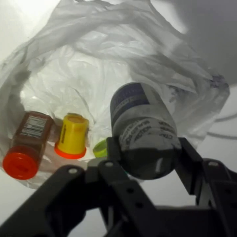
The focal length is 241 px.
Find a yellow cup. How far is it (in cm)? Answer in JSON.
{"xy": [73, 135], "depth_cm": 35.9}
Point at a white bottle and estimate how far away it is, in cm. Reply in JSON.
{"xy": [133, 105], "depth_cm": 16.7}
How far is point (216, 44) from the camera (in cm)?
33.5
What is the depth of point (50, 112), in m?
0.38
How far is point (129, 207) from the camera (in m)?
0.09
